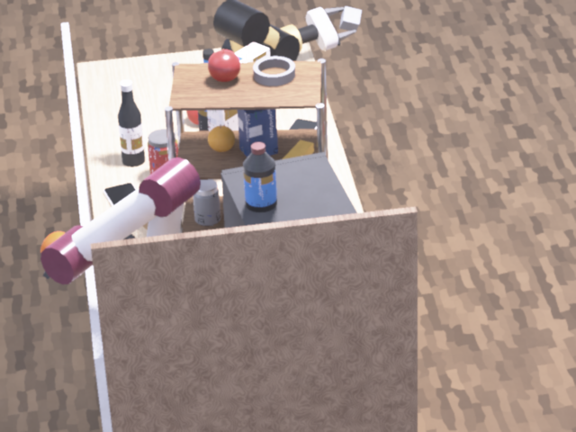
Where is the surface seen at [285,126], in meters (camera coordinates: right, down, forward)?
(-0.006, -0.235, 5.046)

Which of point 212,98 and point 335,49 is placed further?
point 335,49

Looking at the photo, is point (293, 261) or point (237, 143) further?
point (237, 143)

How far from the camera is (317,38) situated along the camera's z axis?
5.270 m

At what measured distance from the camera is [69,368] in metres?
5.229

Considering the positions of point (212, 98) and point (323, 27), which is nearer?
point (212, 98)

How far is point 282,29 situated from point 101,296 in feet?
4.835

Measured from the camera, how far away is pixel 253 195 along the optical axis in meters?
4.150

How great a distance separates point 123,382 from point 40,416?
1.022 m

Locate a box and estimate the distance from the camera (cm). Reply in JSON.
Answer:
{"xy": [257, 130], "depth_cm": 450.8}

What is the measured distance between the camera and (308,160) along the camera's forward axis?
433.8 centimetres

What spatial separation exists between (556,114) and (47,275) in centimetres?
238.4

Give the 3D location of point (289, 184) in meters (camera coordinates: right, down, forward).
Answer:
(0.003, -0.069, 4.257)

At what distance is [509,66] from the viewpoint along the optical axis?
6.503m

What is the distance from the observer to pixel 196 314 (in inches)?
158.76

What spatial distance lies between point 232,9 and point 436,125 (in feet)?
4.542

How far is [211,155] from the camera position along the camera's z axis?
4574 mm

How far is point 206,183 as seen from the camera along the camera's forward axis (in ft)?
15.191
